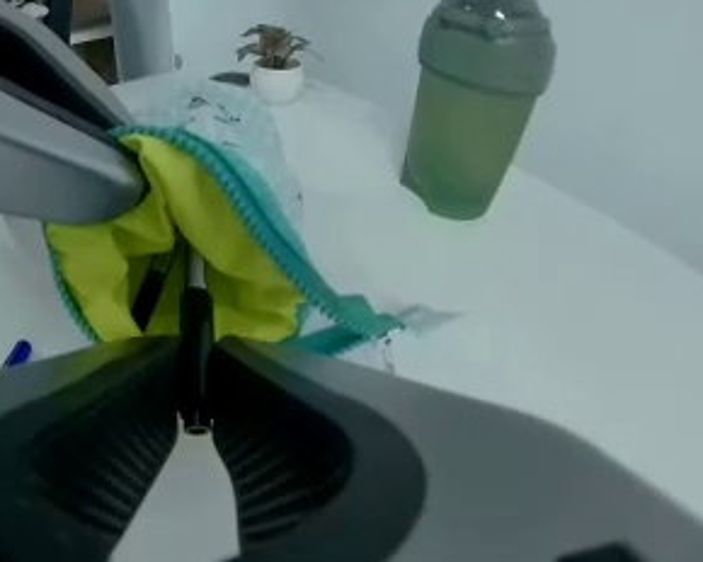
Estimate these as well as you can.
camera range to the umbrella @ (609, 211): umbrella not found
